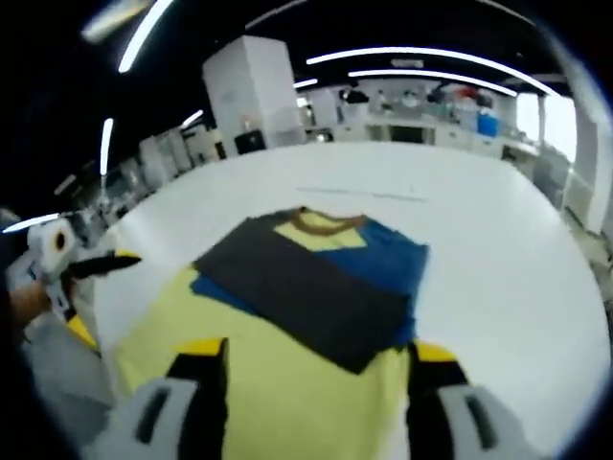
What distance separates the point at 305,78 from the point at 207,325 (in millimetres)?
6357

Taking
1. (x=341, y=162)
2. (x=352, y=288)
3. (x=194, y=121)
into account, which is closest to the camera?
(x=352, y=288)

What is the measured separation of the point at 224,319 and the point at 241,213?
0.942ft

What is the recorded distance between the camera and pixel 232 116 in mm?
2336

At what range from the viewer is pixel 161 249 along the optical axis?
1.284 feet

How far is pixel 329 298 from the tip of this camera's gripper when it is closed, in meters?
0.083

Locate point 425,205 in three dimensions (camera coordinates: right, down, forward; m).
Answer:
(0.211, -0.080, 0.333)

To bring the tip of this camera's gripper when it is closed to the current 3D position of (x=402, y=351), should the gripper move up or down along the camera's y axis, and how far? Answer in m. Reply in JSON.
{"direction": "down", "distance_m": 0.034}

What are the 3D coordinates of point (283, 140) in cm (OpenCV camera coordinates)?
(-44.6, -158.9, 264.8)

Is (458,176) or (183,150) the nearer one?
(458,176)

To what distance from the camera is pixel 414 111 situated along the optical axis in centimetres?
265.2

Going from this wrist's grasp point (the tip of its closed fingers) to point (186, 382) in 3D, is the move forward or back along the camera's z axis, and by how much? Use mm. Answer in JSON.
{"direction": "back", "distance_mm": 72}

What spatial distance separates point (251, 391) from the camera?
0.142m

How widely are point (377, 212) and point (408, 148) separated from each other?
1.960 feet

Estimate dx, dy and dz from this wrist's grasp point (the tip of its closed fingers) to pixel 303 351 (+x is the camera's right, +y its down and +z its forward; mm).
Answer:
(-22, 41, 43)

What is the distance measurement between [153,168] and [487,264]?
20.566 feet

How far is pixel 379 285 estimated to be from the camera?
0.209 meters

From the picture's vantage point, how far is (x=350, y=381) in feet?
0.458

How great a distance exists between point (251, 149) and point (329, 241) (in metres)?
2.620

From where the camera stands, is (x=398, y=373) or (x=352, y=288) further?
(x=352, y=288)

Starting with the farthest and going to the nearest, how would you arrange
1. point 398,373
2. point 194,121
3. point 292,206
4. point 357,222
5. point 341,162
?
point 194,121, point 341,162, point 292,206, point 357,222, point 398,373

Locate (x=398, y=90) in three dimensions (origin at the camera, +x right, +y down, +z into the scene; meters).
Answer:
(2.488, -4.632, 4.178)

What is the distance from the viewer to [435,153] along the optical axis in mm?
621

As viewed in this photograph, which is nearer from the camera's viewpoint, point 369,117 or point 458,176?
point 458,176

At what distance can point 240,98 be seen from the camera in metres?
2.108

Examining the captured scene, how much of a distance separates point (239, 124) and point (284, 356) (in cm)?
310.6

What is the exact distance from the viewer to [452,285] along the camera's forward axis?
0.628 ft
